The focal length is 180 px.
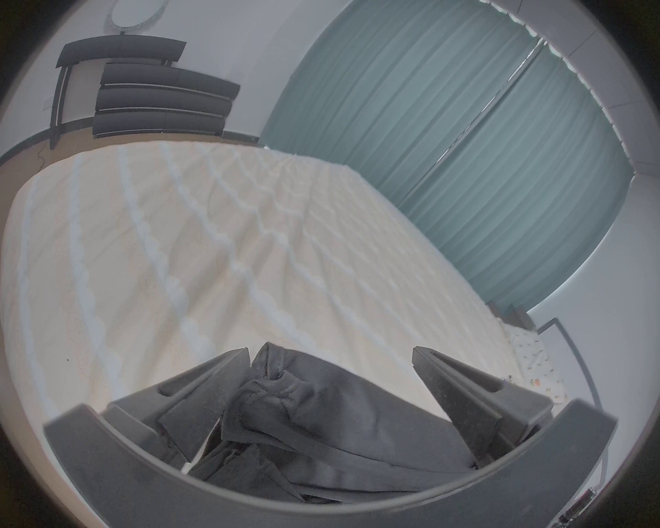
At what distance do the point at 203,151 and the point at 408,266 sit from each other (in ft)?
1.831

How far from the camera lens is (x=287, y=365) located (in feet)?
0.437

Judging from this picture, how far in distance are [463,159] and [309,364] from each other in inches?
63.78

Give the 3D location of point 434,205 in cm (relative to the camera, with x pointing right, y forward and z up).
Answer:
(84.1, 126.0, 46.9)

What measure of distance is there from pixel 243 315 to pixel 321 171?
0.614m

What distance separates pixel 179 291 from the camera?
0.121 metres

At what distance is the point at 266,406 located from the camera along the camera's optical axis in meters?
0.103

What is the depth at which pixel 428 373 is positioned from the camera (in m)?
0.073

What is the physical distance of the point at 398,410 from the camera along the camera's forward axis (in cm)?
15.5

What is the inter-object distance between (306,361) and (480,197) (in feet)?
5.323

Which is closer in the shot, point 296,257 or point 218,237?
point 218,237

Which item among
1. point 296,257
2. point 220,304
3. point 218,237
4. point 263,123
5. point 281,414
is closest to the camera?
point 281,414

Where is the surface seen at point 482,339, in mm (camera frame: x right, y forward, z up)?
(578, 514, -285)

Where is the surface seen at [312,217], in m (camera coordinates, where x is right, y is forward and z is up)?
(-0.033, 0.342, 0.092)

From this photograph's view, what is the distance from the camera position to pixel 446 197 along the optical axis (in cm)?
119.8

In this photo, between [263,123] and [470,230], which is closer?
[470,230]

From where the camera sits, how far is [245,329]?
137 mm

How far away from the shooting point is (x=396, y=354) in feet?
0.740

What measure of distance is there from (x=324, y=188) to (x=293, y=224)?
0.905ft

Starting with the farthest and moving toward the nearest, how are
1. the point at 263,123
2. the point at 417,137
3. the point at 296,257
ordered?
the point at 263,123
the point at 417,137
the point at 296,257

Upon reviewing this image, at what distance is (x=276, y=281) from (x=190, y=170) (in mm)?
229

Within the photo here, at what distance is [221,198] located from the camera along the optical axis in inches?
8.70

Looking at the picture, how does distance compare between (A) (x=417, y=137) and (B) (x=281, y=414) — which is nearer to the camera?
(B) (x=281, y=414)
